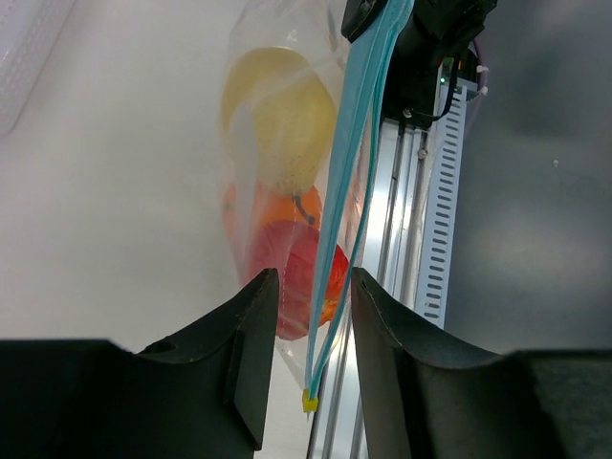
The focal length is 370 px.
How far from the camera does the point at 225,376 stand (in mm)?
67

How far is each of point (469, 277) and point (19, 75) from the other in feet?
1.70

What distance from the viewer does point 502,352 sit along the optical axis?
0.44 meters

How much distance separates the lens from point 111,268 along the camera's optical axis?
36.6 centimetres

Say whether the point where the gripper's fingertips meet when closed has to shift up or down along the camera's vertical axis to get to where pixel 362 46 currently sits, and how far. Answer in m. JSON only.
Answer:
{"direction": "up", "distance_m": 0.074}

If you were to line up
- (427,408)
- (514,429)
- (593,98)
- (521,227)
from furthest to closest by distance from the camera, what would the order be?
1. (593,98)
2. (521,227)
3. (427,408)
4. (514,429)

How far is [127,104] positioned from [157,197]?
0.11 metres

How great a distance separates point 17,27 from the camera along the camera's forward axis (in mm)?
341

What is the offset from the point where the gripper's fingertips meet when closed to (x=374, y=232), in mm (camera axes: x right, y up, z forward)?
(72, 16, 282)

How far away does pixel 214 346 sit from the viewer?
73 mm

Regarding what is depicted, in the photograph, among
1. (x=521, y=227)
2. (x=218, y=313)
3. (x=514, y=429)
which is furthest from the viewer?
(x=521, y=227)

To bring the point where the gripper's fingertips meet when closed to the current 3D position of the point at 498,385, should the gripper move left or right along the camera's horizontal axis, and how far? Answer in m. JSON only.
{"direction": "right", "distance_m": 0.017}

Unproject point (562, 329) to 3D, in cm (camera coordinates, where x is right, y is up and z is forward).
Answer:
(31.1, -12.3, 45.7)

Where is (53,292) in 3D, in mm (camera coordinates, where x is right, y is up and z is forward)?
(-246, -59, 353)

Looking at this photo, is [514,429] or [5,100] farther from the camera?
[5,100]

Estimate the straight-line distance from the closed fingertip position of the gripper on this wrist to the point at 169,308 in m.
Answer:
0.27

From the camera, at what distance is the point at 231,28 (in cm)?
44.0

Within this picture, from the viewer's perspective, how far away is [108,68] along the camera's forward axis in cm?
40.1

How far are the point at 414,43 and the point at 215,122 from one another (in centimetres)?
23.9

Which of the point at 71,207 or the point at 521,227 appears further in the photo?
the point at 521,227

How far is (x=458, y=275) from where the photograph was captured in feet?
1.45

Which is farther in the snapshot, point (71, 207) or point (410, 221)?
point (410, 221)

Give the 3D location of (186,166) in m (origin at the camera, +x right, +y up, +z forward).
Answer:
(-0.133, 0.068, 0.400)

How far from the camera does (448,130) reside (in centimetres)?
47.6

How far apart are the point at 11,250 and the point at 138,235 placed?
11.3 centimetres

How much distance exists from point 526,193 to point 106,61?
0.53 m

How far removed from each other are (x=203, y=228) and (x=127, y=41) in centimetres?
22.7
